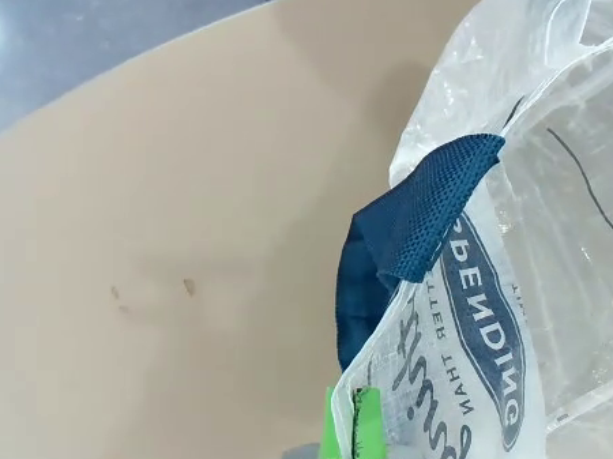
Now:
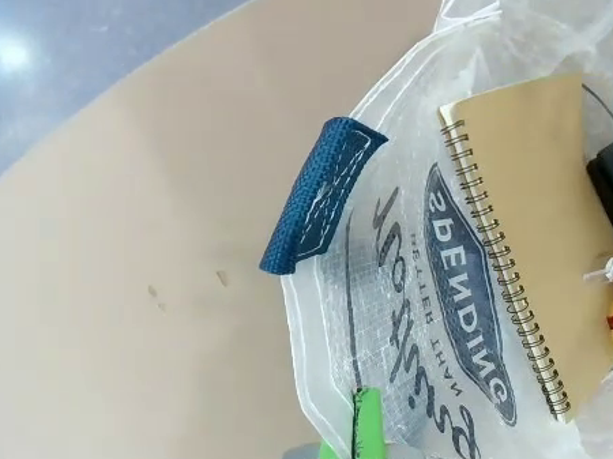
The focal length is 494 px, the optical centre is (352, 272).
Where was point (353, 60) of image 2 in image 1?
[344, 83]
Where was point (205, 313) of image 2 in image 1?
[168, 321]
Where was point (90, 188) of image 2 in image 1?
[62, 178]
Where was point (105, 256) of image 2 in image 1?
[70, 251]
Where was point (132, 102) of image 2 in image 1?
[117, 95]
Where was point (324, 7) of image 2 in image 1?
[322, 26]
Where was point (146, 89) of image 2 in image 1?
[132, 83]
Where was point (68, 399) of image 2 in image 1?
[16, 396]
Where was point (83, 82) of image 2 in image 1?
[52, 70]
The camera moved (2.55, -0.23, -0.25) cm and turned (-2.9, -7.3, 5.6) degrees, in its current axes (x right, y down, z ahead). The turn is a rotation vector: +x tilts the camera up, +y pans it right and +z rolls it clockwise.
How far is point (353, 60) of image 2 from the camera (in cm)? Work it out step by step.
Match in image 1: (344, 83)
Lens distortion: too large to triangulate
Depth ≈ 38.1 cm
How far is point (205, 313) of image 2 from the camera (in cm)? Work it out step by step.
Match in image 1: (168, 321)
Lens distortion: too large to triangulate
Depth ≈ 37.0 cm
